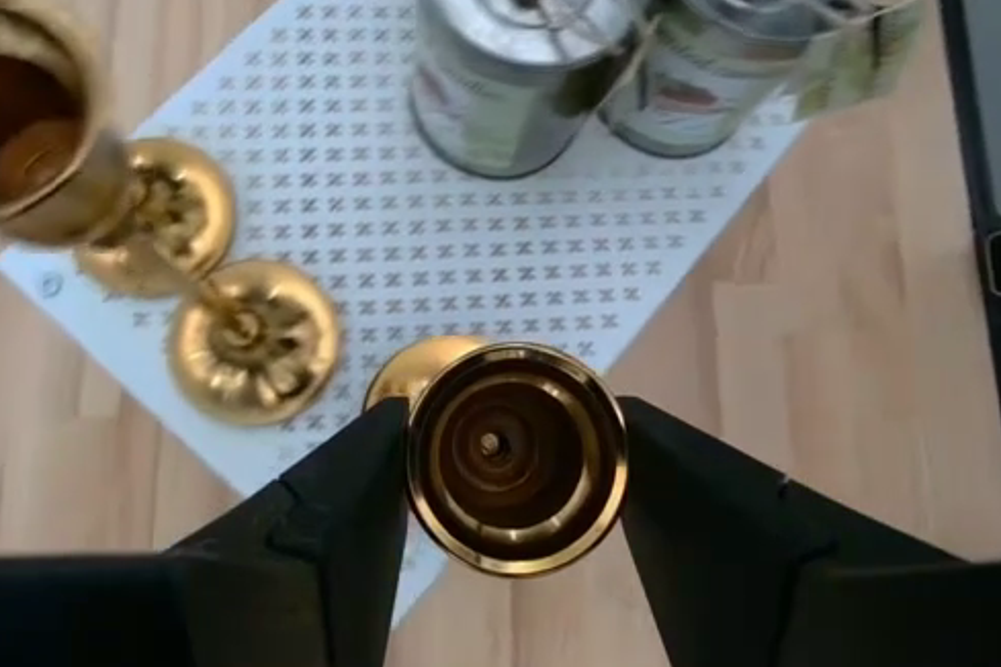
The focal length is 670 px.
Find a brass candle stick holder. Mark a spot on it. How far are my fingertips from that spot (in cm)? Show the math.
Where the fingertips would meet: pixel (515, 433), depth ≈ 11.0 cm
Brass candle stick holder: pixel (518, 471), depth ≈ 10.6 cm
Ahead = object depth - fingertip depth = 10.6 - 11.0 = -0.4 cm
Right of the fingertips ≈ 0.0 cm
Down from the fingertips ≈ 0.6 cm
Distance = sqrt(ahead^2 + right^2 + down^2) = sqrt((-0.4)^2 + 0.0^2 + 0.6^2) = 0.7 cm
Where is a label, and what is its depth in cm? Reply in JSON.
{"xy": [705, 76], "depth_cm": 23.7}
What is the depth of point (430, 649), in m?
0.381
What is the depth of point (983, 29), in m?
0.497
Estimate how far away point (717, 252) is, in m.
0.443
